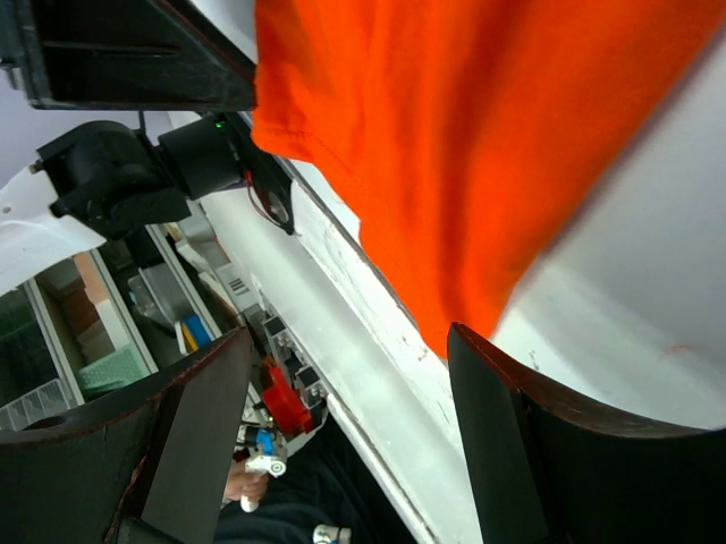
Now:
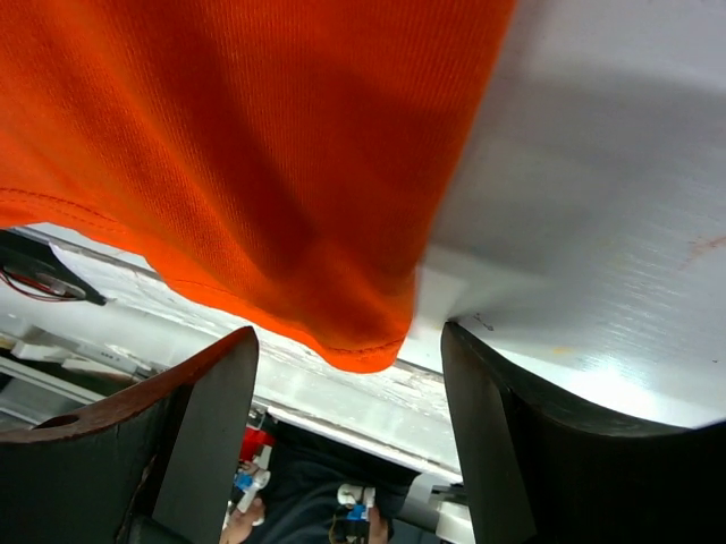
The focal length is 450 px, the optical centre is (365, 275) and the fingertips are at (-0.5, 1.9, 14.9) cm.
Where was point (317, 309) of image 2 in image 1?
[435, 290]
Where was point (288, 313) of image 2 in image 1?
[420, 287]
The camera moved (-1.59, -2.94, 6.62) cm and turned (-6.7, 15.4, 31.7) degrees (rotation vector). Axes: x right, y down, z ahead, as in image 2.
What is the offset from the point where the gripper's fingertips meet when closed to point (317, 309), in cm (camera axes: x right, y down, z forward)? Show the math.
Same point in image 1: (435, 290)
Lens distortion: small
Without the rotation = (435, 290) rotated by (6.7, -15.4, -31.7) degrees = (302, 233)
Parallax in y = 233 - 309 = -76 px
Pixels from centre = 233 - 275 = -42 px
Depth = (focal length · move down - pixels from centre · move ahead) / parallax = (450 · (-2.94) - (-42) · 6.62) / (-76) = (-1323 - (-278.04)) / (-76) = -1044.96 / (-76) = 13.7 cm
Right of the camera = (x - centre x) · depth / focal length = (317 - 365) · 13.7 / 450 = -1.5 cm
Down from the camera = (y - centre y) · depth / focal length = (309 - 275) · 13.7 / 450 = 1.0 cm
Offset = (right, down, depth) - fingertips = (-1.5, 1.0, 13.7) - (-0.5, 1.9, 14.9) = (-1.0, -0.9, -1.2) cm
Between the fingers? maybe
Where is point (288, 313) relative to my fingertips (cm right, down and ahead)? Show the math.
Same point in image 1: (420, 287)
Lens distortion: small
Without the rotation = (420, 287) rotated by (6.7, -15.4, -31.7) degrees = (288, 239)
Parallax in y = 239 - 313 = -74 px
Pixels from centre = 239 - 275 = -36 px
Depth = (focal length · move down - pixels from centre · move ahead) / parallax = (450 · (-2.94) - (-36) · 6.62) / (-74) = (-1323 - (-238.32)) / (-74) = -1084.68 / (-74) = 14.7 cm
Right of the camera = (x - centre x) · depth / focal length = (288 - 365) · 14.7 / 450 = -2.5 cm
Down from the camera = (y - centre y) · depth / focal length = (313 - 275) · 14.7 / 450 = 1.2 cm
Offset = (right, down, depth) - fingertips = (-2.5, 1.2, 14.7) - (-0.5, 1.9, 14.9) = (-2.0, -0.7, -0.2) cm
Between the fingers? yes
